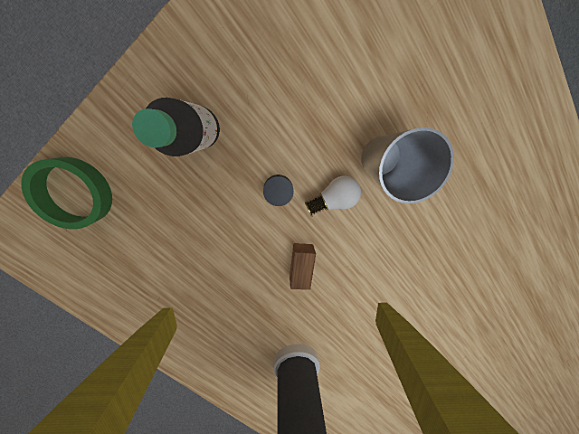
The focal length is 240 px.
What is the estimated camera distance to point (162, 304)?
1.353 feet

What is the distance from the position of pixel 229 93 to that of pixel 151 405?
2.26 metres

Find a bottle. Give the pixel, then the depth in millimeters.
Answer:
(175,127), 207 millimeters

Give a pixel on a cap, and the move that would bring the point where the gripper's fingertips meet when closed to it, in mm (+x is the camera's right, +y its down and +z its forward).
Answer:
(278, 190), offset (-9, -88, 213)

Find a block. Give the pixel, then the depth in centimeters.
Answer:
(302, 266), 36.3 centimeters

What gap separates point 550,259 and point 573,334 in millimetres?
222

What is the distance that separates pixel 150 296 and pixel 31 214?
0.20 m

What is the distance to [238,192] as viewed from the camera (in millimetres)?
348

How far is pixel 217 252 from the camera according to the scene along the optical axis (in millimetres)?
382

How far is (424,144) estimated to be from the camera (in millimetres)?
277

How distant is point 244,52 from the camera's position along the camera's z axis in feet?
0.94

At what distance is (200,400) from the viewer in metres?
1.72

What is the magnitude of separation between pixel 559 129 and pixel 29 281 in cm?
83.8

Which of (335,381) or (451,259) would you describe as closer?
(451,259)

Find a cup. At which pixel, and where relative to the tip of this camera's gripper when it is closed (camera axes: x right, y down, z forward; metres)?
(410, 164), offset (0.167, -0.120, 0.193)

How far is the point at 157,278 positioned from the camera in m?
0.39

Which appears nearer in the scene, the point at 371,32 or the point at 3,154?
the point at 371,32

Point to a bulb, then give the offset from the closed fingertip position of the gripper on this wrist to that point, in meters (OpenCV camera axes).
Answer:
[336, 195], offset (0.070, -0.078, 0.192)

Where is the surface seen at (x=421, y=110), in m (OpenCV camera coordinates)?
(0.177, -0.143, 0.320)

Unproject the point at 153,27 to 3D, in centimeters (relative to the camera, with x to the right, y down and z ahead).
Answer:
(-15.7, -21.8, 27.3)

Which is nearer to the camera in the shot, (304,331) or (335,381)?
(304,331)

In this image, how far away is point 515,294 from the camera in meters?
0.45
